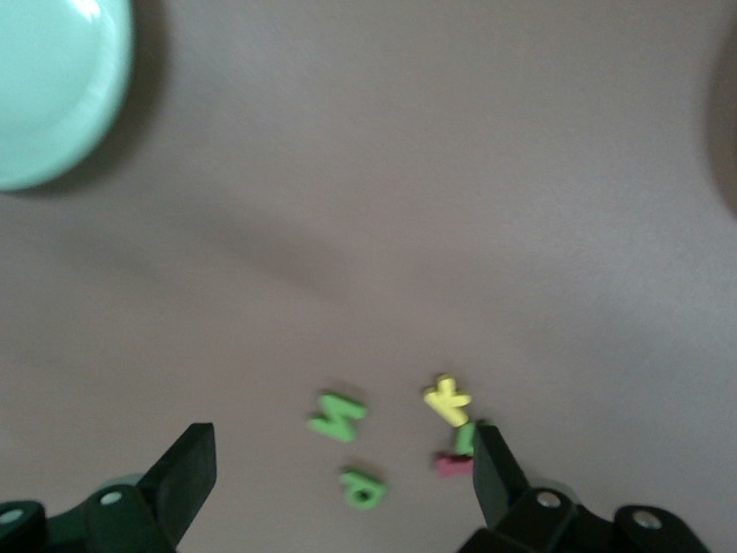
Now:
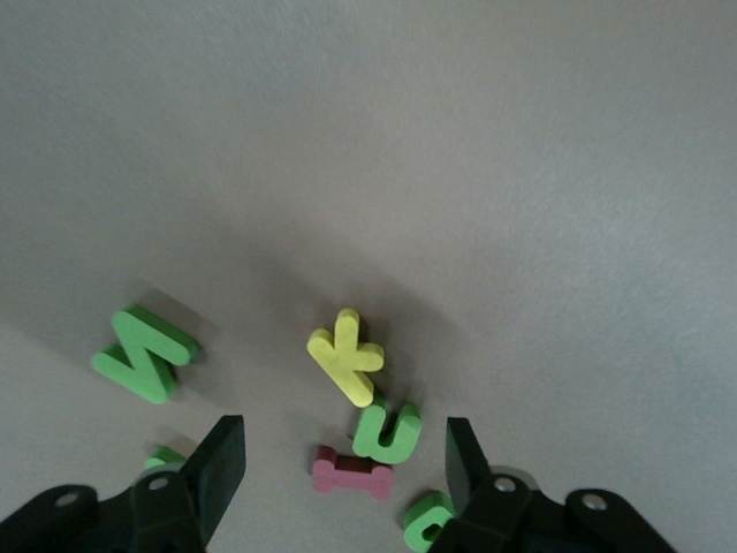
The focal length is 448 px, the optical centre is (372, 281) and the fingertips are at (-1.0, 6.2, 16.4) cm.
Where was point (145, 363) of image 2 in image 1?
[339, 420]
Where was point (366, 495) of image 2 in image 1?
[467, 477]
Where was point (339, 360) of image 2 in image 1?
[442, 402]
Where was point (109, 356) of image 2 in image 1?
[319, 420]
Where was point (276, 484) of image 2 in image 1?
[415, 478]
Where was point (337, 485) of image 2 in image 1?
[451, 472]
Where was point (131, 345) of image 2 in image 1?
[331, 412]
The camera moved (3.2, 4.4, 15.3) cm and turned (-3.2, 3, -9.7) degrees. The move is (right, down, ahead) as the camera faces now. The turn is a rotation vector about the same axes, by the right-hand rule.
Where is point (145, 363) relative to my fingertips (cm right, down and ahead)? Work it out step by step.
In image 1: (339, 420)
Lens distortion: small
Corrected for the turn = (339, 420) rotated by (3.2, -3, 9.7) degrees = (295, 385)
Parallax in x = 295 - 145 = 150 px
Pixels from centre = 295 - 372 = -77 px
Depth = (focal length * move right - pixels from centre * move ahead) / parallax = (448 * 3.2 - (-77) * 15.3) / 150 = (1433.6 - (-1178.1)) / 150 = 2611.7 / 150 = 17.4 cm
Right of the camera = (x - centre x) * depth / focal length = (145 - 372) * 17.4 / 448 = -8.8 cm
Down from the camera = (y - centre y) * depth / focal length = (363 - 281) * 17.4 / 448 = 3.2 cm
From the fingertips = (right, down, depth) - fingertips = (-8.8, 3.2, 17.4) - (-1.0, 6.2, 16.4) = (-7.8, -3.0, 1.0) cm
Would the fingertips close on that exact spot? no
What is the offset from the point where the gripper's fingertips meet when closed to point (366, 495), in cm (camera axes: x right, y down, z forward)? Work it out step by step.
In image 1: (467, 477)
Lens distortion: small
Corrected for the turn = (467, 477) rotated by (3.2, -3, 9.7) degrees = (410, 457)
Parallax in x = 410 - 366 = 44 px
Pixels from centre = 410 - 372 = 38 px
Depth = (focal length * move right - pixels from centre * move ahead) / parallax = (448 * 3.2 - 38 * 15.3) / 44 = (1433.6 - 581.4) / 44 = 852.2 / 44 = 19.4 cm
Right of the camera = (x - centre x) * depth / focal length = (366 - 372) * 19.4 / 448 = -0.3 cm
Down from the camera = (y - centre y) * depth / focal length = (495 - 281) * 19.4 / 448 = 9.3 cm
From the fingertips = (right, down, depth) - fingertips = (-0.3, 9.3, 19.4) - (-1.0, 6.2, 16.4) = (0.7, 3.1, 3.0) cm
Would the fingertips close on that exact spot? no
